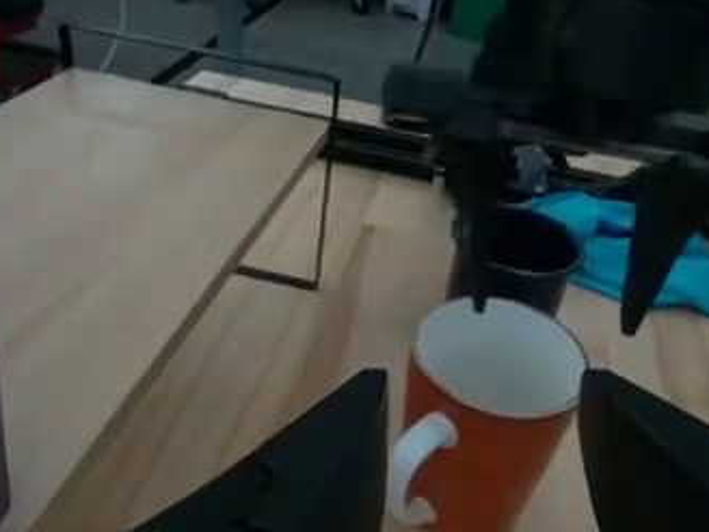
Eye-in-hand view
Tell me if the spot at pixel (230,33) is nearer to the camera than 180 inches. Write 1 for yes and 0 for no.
1

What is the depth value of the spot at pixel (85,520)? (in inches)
16 inches

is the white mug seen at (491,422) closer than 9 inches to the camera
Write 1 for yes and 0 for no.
0

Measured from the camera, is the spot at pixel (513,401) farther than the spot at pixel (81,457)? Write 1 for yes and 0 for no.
1

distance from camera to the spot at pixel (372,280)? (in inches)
24 inches

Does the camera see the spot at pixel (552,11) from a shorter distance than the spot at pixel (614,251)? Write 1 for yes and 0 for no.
1

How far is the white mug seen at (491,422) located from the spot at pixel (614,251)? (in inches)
15 inches

